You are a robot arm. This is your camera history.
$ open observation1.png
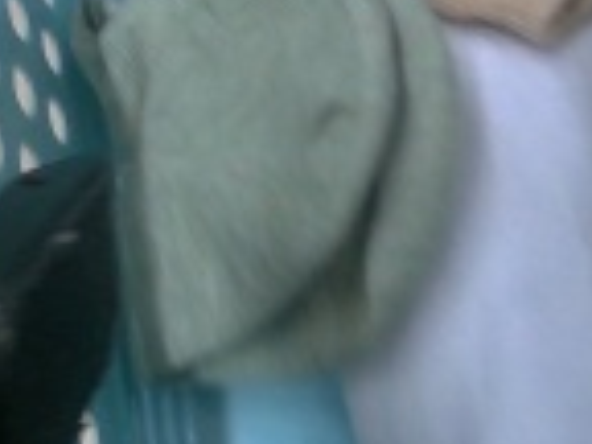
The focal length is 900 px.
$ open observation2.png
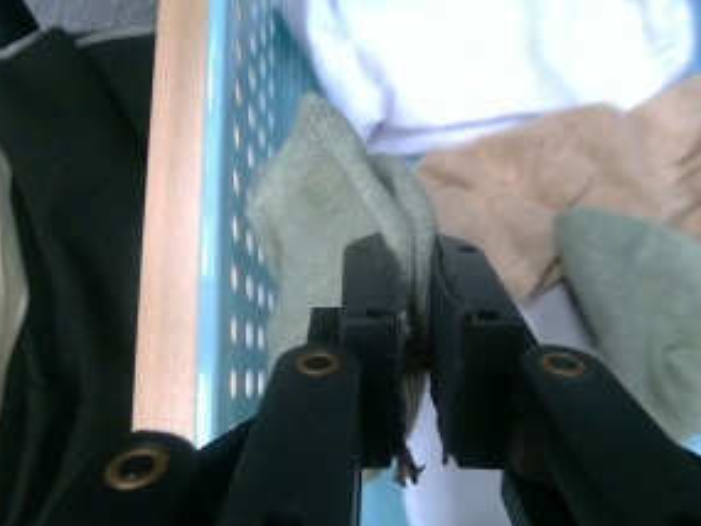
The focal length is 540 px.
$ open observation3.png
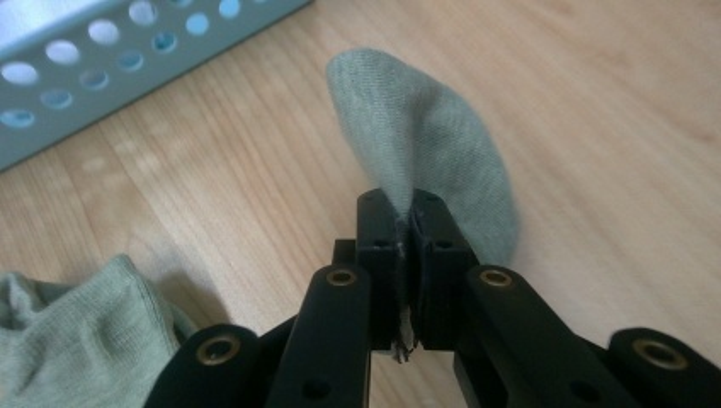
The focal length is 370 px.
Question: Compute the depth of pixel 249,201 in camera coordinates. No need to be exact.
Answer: 152 mm.

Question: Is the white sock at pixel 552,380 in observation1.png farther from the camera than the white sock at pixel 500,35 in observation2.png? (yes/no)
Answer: No.

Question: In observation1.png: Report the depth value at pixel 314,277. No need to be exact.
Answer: 143 mm.

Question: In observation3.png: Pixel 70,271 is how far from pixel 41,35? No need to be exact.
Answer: 85 mm.

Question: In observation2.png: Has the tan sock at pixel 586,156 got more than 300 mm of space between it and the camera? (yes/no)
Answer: No.

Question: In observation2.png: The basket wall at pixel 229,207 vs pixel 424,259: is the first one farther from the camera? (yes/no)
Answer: Yes.

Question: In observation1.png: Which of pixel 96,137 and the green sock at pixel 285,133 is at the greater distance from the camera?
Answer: Pixel 96,137.

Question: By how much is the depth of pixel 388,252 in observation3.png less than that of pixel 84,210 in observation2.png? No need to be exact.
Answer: 179 mm.

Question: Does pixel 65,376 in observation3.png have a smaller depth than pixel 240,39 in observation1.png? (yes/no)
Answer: Yes.

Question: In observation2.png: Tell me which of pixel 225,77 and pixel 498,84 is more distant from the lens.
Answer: Pixel 498,84.

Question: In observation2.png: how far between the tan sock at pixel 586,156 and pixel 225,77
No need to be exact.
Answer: 145 mm.

